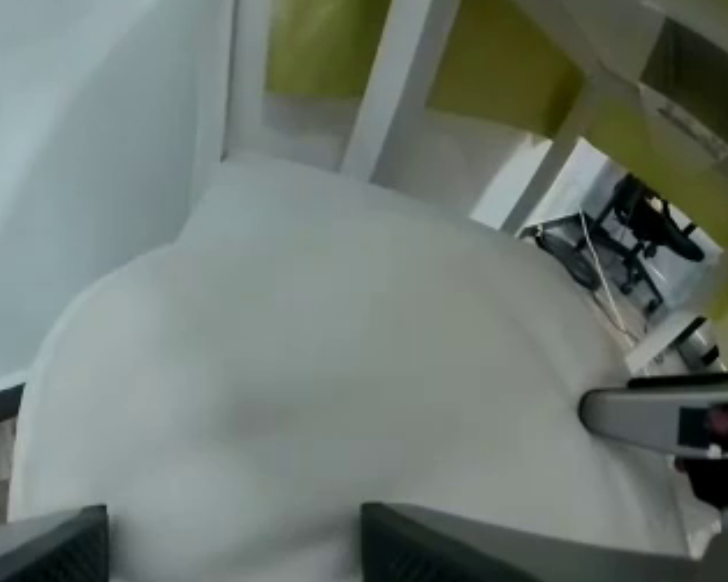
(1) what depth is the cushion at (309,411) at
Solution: ~12.8cm
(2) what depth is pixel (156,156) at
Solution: ~33.1cm
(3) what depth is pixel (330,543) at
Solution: ~11.0cm
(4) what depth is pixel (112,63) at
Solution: ~24.0cm
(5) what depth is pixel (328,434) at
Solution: ~12.5cm
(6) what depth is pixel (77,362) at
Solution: ~9.9cm
